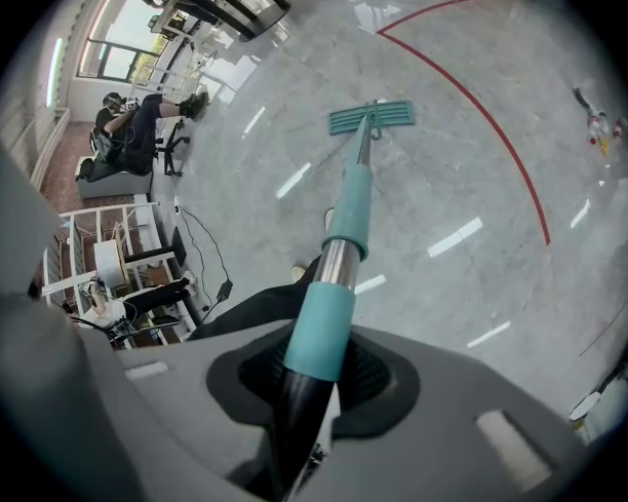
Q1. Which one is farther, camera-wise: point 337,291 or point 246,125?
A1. Point 246,125.

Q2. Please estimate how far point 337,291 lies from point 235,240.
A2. Approximately 0.976 m.

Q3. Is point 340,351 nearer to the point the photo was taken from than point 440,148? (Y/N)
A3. Y.

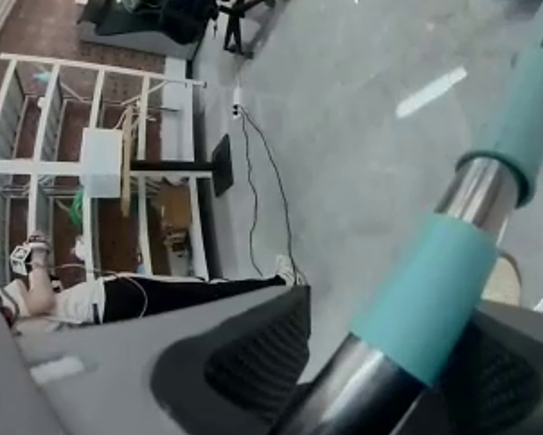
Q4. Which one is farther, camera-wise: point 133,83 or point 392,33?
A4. Point 133,83.

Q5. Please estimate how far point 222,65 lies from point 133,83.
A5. Approximately 1.252 m.

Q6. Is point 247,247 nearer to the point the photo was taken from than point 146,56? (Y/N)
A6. Y.

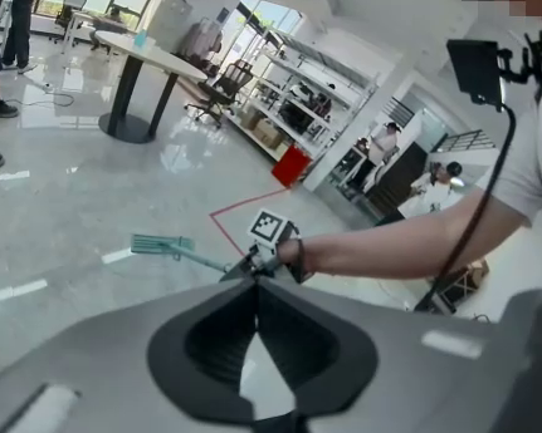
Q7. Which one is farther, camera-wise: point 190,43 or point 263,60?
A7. Point 190,43.

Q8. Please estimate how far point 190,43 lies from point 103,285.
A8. Approximately 5.141 m.

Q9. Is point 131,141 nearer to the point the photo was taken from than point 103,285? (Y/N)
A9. N.

